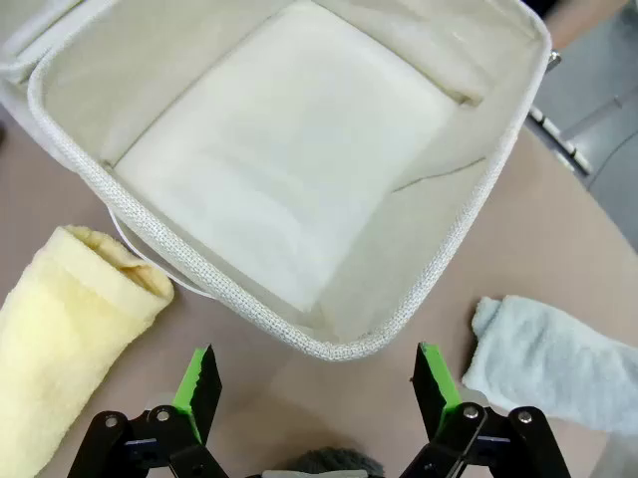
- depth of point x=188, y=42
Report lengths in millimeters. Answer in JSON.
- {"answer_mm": 229}
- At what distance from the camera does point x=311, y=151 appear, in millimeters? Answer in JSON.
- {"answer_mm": 280}
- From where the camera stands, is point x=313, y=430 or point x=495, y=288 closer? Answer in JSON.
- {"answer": "point x=313, y=430"}
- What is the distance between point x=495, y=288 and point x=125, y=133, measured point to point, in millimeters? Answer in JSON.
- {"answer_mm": 327}
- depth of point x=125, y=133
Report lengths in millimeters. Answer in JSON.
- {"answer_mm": 237}
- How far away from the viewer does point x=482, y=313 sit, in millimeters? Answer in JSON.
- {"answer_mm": 264}
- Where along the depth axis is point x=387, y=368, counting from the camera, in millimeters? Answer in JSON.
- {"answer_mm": 259}
